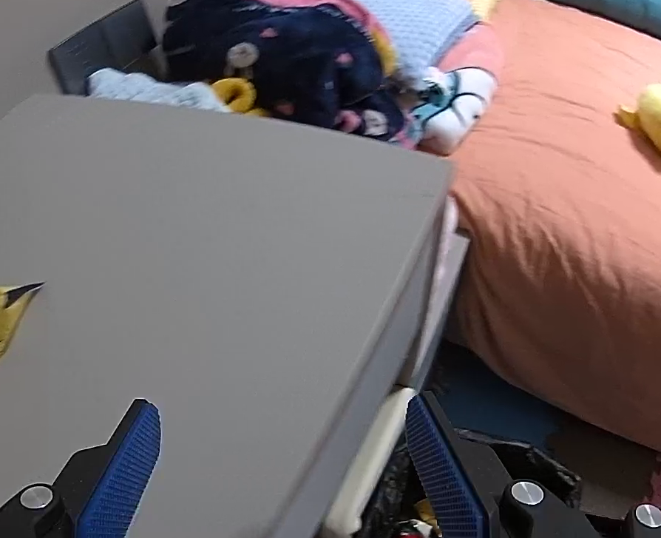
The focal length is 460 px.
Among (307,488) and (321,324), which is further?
(321,324)

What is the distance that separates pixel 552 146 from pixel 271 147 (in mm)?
641

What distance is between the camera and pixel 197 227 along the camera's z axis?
265mm

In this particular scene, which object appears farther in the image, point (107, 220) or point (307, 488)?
point (107, 220)

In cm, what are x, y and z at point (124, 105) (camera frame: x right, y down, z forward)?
(-19.1, -15.8, 38.0)

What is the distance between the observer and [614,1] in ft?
3.918

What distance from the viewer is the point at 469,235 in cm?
68.1

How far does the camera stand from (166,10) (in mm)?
535

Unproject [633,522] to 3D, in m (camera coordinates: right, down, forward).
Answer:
(0.063, 0.049, 0.066)

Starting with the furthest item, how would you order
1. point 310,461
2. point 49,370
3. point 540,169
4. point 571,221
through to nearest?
1. point 540,169
2. point 571,221
3. point 49,370
4. point 310,461

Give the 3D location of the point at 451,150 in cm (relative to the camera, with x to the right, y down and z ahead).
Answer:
(20.0, -19.4, 71.3)

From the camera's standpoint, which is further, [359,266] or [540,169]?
[540,169]

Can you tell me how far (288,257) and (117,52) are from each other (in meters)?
0.496

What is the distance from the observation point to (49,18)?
0.424 meters

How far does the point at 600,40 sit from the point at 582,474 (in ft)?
3.981

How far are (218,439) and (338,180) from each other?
0.562 ft

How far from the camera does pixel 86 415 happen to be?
18.9cm

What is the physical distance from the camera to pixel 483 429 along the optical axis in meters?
0.891

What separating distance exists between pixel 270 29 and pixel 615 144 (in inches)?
27.37

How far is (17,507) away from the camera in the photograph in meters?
0.061

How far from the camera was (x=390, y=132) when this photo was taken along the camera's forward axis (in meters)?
0.564

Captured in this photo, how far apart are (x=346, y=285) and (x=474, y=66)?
738 mm

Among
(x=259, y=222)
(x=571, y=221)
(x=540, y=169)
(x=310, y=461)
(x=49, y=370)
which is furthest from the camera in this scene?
(x=540, y=169)
